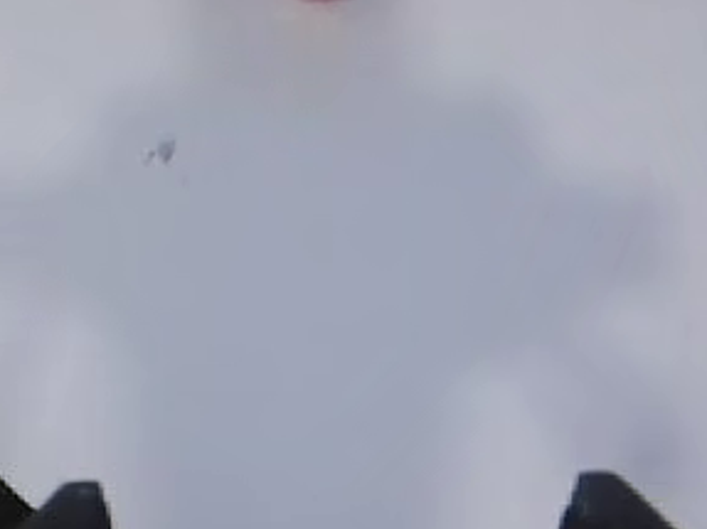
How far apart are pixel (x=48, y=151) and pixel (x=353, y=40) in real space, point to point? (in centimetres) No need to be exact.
8 centimetres

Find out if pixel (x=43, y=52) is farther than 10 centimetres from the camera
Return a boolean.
true

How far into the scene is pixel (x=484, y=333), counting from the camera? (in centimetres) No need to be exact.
29 centimetres

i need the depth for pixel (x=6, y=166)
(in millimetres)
303 millimetres

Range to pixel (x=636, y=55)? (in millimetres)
292 millimetres

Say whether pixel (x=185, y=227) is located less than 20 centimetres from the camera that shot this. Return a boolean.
false

